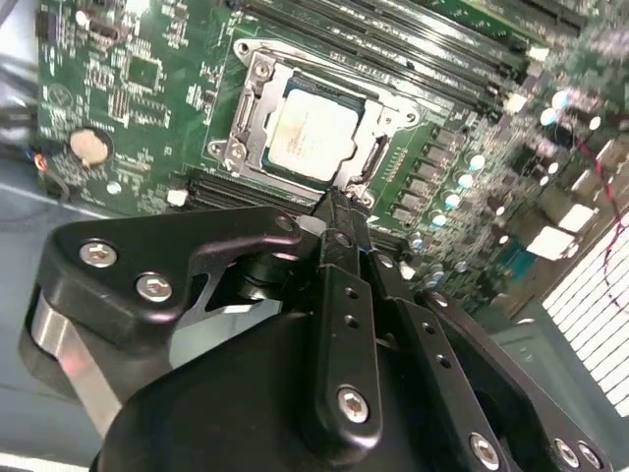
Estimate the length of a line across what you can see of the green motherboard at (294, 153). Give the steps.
Actual size ≈ 29.8 cm
Edges: (51, 153), (582, 153)
Size in pixels = 582 − 51 = 531 px
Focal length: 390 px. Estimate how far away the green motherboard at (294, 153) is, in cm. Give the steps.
Depth = focal length × actual size / size in pixels = 390 × 29.8 / 531 = 21.9 cm
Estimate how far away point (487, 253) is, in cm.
26.0
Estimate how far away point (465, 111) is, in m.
0.209
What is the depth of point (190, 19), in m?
0.186
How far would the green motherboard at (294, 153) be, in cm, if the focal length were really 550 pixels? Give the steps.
Depth = focal length × actual size / size in pixels = 550 × 29.8 / 531 = 30.9 cm
